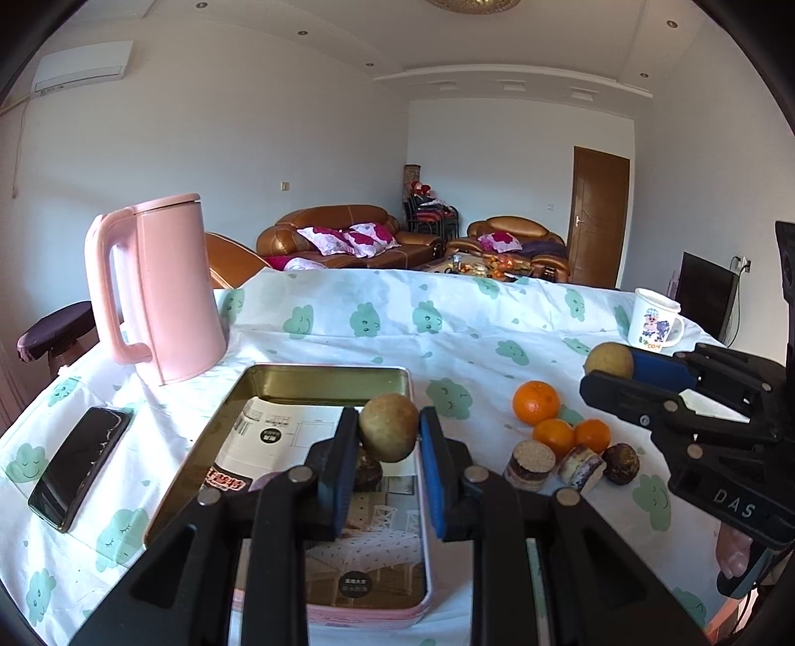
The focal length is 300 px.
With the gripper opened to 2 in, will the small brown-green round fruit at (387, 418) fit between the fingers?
yes

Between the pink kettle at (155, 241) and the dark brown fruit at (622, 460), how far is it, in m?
0.49

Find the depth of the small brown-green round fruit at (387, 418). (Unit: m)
0.11

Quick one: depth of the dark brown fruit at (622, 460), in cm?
18

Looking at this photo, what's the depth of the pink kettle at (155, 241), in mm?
238

